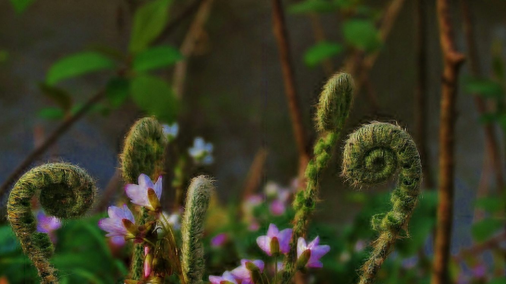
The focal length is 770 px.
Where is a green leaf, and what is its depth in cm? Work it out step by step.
Location: (77, 66)
Edges: (47, 75), (109, 57)
Span in pixels = sqrt((109 - 47)^2 + (75 - 57)^2) = 65 px
Actual span: about 5.2 cm
Distance from the camera = focal length * actual span / span in pixels = 770 * 5.2 / 65 = 61.6 cm
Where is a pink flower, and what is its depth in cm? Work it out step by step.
Location: (143, 190)
Edges: (126, 195), (162, 188)
Span in pixels = sqrt((162 - 126)^2 + (195 - 188)^2) = 37 px
Actual span: about 1.4 cm
Distance from the camera = focal length * actual span / span in pixels = 770 * 1.4 / 37 = 29.1 cm
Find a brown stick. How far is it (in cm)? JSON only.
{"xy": [39, 151], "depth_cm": 60.7}
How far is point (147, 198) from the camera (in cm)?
30.8
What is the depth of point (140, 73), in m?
0.628
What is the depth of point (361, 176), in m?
0.297
